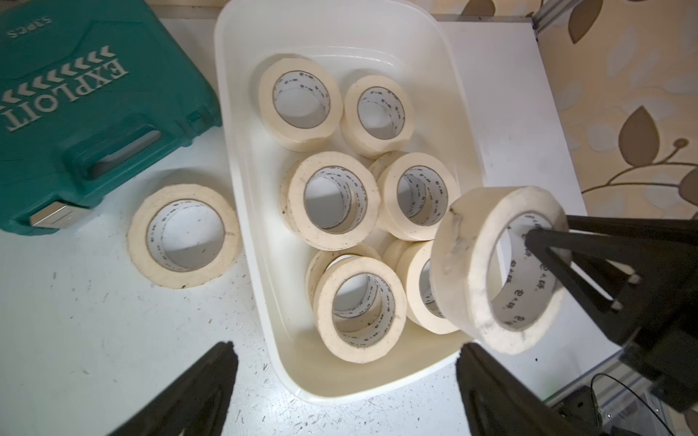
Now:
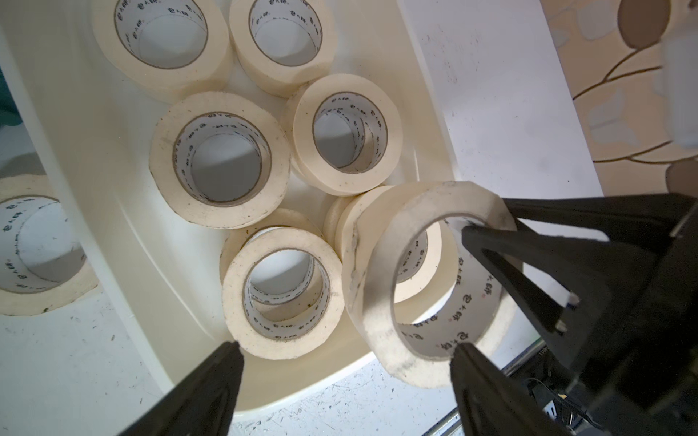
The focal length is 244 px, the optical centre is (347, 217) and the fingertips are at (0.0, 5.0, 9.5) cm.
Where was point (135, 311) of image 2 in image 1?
[265, 299]
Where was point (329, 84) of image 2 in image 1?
[412, 158]
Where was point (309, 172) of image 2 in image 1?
[390, 219]
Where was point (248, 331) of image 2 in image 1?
[332, 332]
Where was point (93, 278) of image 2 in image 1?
[221, 268]
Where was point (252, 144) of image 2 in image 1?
[342, 192]
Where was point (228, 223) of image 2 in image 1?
[332, 246]
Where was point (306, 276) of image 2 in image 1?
[365, 300]
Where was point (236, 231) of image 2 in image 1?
[328, 253]
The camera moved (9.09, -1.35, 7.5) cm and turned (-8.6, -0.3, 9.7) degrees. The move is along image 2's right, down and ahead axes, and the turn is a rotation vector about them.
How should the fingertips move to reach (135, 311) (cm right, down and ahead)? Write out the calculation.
In image 1: (265, 299)
Lens distortion: small
Corrected for the turn = (265, 299) rotated by (8.6, 0.3, -9.7) degrees = (281, 272)
Parallax in x = 281 − 135 = 146 px
Pixels from centre = 281 − 347 = -66 px
Depth = (focal length × move right − pixels from centre × move ahead) ÷ parallax = (244 × 9.09 − (-66) × 7.5) ÷ 146 = (2217.96 − (-495)) ÷ 146 = 2712.96 ÷ 146 = 18.6 cm
Right of the camera ≈ -16.2 cm
Down from the camera ≈ 6.8 cm
From the fingertips = (right, down, depth) − fingertips = (-16.2, 6.8, 18.6) − (0.0, 5.0, 9.5) = (-16.2, 1.8, 9.1) cm
Would closing now pinch that exact spot? no
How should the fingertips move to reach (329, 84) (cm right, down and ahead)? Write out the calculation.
In image 1: (412, 158)
Lens distortion: small
Corrected for the turn = (412, 158) rotated by (8.6, 0.3, -9.7) degrees = (402, 106)
Parallax in x = 402 − 329 = 73 px
Pixels from centre = 402 − 347 = 55 px
Depth = (focal length × move right − pixels from centre × move ahead) ÷ parallax = (244 × 9.09 − 55 × 7.5) ÷ 73 = (2217.96 − 412.5) ÷ 73 = 1805.46 ÷ 73 = 24.7 cm
Right of the camera ≈ -1.8 cm
Down from the camera ≈ -12.6 cm
From the fingertips = (right, down, depth) − fingertips = (-1.8, -12.6, 24.7) − (0.0, 5.0, 9.5) = (-1.8, -17.6, 15.2) cm
Would closing now pinch that exact spot? no
